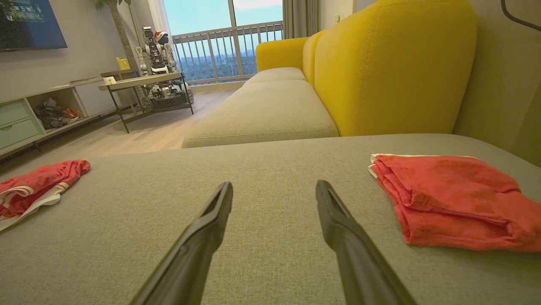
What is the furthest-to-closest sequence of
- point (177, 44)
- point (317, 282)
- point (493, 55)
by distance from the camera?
point (177, 44)
point (493, 55)
point (317, 282)

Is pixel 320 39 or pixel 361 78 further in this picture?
pixel 320 39

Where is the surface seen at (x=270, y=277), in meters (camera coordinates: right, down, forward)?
(0.000, 0.124, 0.209)

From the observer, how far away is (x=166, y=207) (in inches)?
12.24

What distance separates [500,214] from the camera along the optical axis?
199mm

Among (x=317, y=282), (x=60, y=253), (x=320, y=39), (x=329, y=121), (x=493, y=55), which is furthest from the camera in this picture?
(x=320, y=39)

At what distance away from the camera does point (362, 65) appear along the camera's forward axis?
56.0cm

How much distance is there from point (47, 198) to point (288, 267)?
43.2 cm

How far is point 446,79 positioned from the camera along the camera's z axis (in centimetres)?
52.1

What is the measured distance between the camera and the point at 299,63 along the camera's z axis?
2.60 m

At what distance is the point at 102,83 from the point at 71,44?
0.64m

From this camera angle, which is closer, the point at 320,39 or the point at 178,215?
the point at 178,215

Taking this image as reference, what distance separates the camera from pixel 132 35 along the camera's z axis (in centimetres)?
313.6

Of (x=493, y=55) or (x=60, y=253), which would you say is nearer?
(x=60, y=253)

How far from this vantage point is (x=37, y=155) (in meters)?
1.79

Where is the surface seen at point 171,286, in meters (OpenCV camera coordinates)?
(-0.028, 0.039, 0.060)

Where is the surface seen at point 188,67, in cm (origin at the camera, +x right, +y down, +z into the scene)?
(-150.9, -156.7, 388.2)

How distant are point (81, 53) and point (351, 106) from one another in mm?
3292

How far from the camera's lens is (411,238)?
21.6cm

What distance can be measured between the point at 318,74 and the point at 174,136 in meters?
1.28

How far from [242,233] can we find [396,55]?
1.809ft

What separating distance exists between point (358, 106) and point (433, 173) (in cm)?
38.3

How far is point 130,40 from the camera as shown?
3.07 meters
